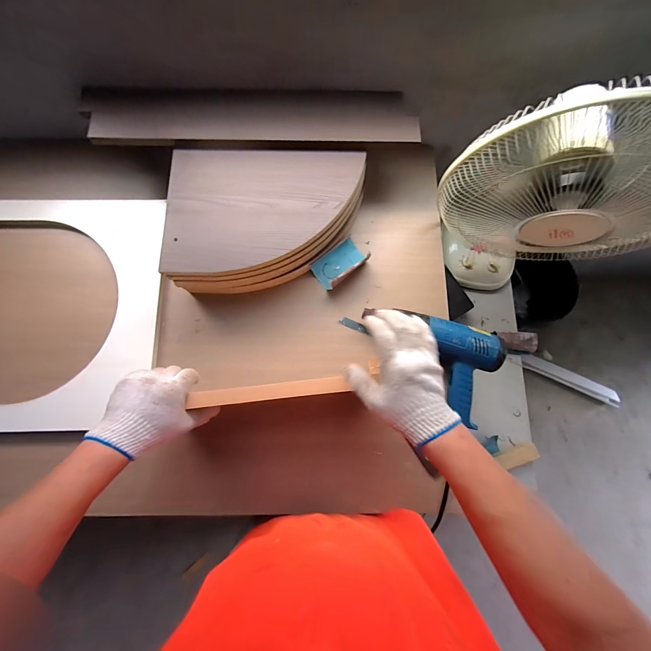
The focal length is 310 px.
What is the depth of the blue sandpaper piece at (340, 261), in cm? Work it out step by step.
Edges: (325, 289), (369, 253)
Real size ≈ 11.8 cm
Size in the image = sqrt((369 - 325)^2 + (289 - 253)^2) = 57 px
Distance = focal length * real size / size in the image = 310 * 11.8 / 57 = 64.2 cm
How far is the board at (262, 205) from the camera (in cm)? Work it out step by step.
Edges: (168, 182), (359, 183)
Real size ≈ 35.7 cm
Size in the image = sqrt((359 - 168)^2 + (183 - 182)^2) = 191 px
Distance = focal length * real size / size in the image = 310 * 35.7 / 191 = 57.9 cm
